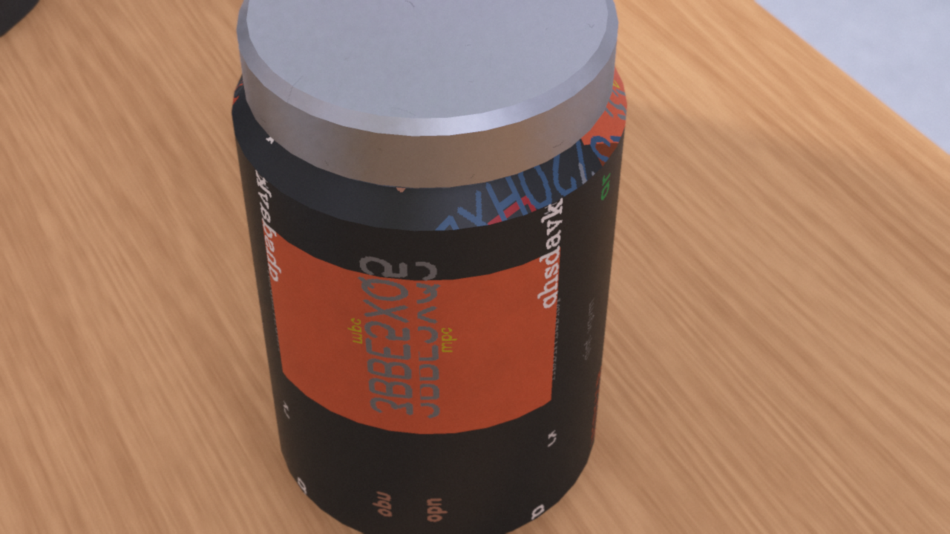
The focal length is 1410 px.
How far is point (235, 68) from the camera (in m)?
0.43
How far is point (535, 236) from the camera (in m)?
0.24
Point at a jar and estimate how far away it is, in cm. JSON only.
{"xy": [432, 248], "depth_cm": 24.0}
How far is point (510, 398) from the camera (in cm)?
27.2
